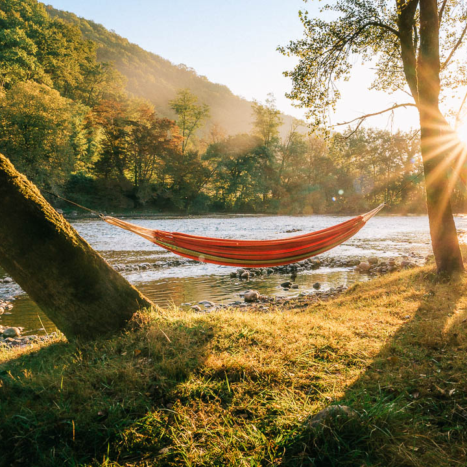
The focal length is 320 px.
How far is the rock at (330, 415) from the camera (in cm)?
151.8
